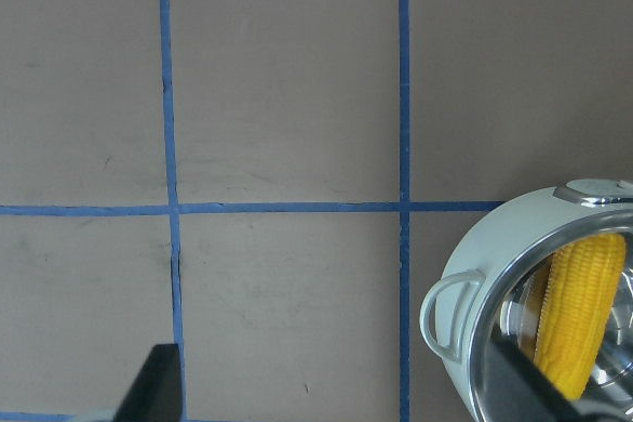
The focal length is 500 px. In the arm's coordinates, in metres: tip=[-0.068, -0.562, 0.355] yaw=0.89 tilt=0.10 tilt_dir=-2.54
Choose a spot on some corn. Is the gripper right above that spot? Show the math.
Corn: pixel (586, 268)
Spot straight below the gripper: (336, 203)
Error right in the picture ≈ 0.203 m
Error up in the picture ≈ -0.040 m
Picture right, in the arm's axes = (cos(yaw), sin(yaw)) = (cos(0.89), sin(0.89)) = (0.629, 0.777)
Picture up, in the arm's axes = (-sin(yaw), cos(yaw)) = (-0.777, 0.629)
Move = error right * picture right + error up * picture up = 0.203 * (0.629, 0.777) + (-0.040) * (-0.777, 0.629) = (0.159, 0.133) m
Goal = tip + move = (-0.068, -0.562) + (0.159, 0.133) = (0.091, -0.429) m
Distance to move = sqrt(0.159^2 + 0.133^2) = 0.207 m
Lined up (within 0.02 m)? 0.207 >= 0.02, so no
